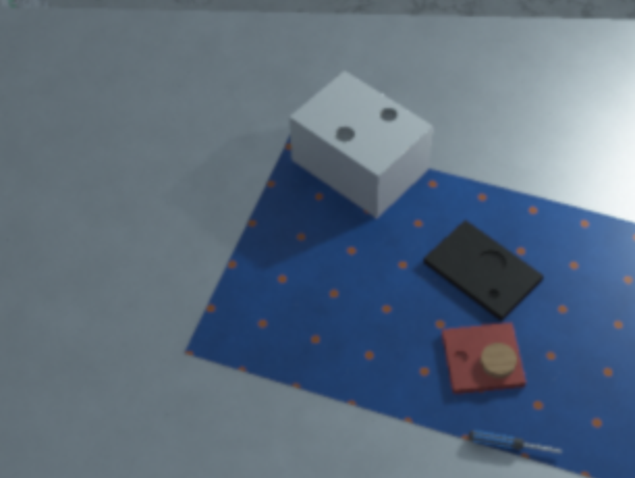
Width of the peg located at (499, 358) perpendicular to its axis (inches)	1.4
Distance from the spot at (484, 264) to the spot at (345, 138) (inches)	8.0
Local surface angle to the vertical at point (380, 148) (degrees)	90
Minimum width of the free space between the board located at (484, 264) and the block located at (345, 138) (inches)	3.0
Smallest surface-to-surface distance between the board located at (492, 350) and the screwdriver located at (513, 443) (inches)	1.7
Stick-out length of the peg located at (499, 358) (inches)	0.4
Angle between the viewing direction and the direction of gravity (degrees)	35
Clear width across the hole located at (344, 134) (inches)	0.9
